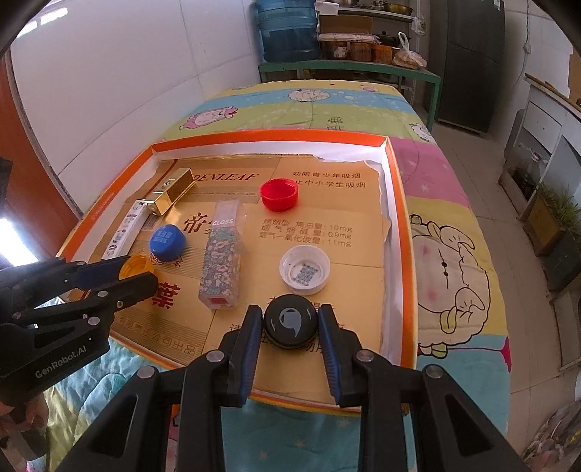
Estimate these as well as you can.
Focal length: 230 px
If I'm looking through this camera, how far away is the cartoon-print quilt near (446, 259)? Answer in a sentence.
It's 14.6 centimeters away.
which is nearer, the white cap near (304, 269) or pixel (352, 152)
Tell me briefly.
Should be the white cap near (304, 269).
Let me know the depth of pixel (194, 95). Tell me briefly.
Depth: 48.8 centimeters.
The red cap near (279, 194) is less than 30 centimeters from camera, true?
Yes.
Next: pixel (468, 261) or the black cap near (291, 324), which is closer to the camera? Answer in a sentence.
The black cap near (291, 324) is closer.
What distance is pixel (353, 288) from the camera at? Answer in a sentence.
Pixel (353, 288) sits about 13.8 centimeters away.
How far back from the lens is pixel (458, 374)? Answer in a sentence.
Its depth is about 9.3 centimeters.
